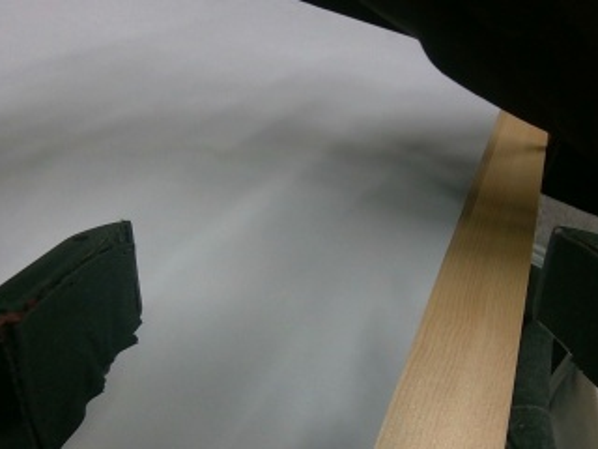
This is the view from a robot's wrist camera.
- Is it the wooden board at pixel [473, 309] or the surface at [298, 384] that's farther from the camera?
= wooden board at pixel [473, 309]
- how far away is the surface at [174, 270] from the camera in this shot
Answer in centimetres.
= 18.1
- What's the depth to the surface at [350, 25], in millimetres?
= 494
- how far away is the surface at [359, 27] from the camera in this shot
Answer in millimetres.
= 496
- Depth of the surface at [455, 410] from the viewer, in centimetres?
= 17.6
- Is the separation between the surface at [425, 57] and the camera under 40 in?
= Yes.
